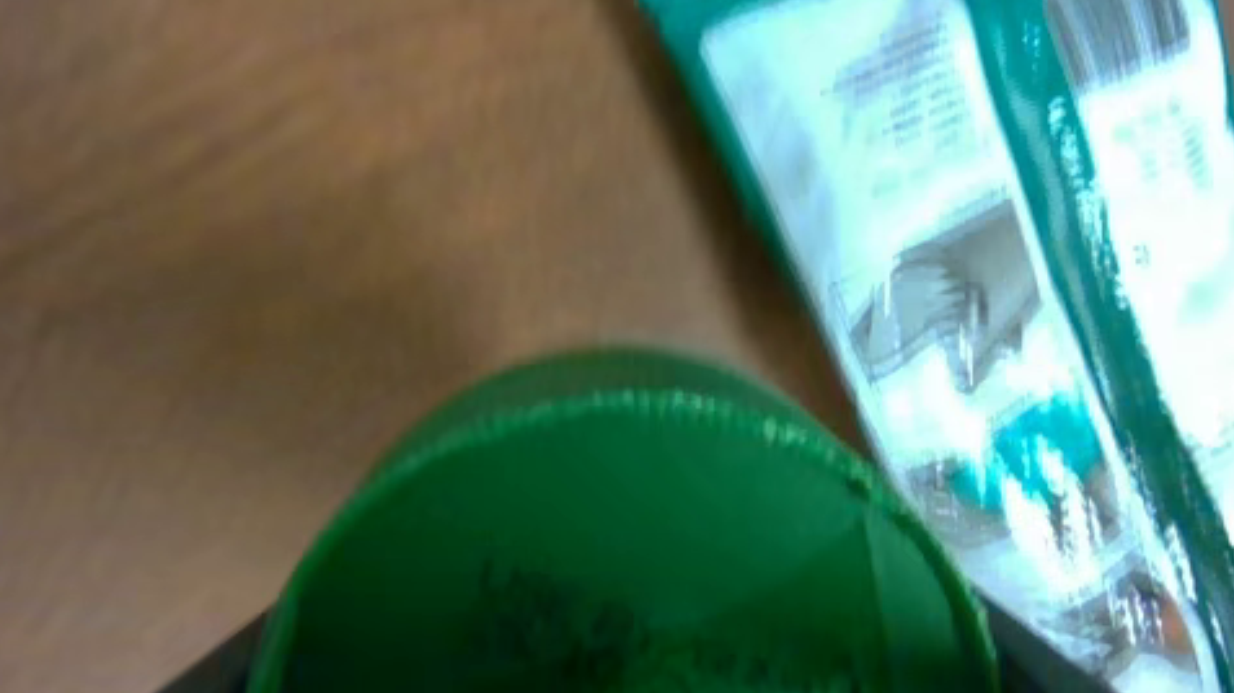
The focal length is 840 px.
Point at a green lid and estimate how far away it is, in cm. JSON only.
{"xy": [624, 603], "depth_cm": 7.4}
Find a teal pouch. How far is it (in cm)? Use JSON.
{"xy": [940, 37], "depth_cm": 19.4}
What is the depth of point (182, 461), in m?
0.19
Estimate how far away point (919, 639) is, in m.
0.08
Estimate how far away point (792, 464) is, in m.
0.07
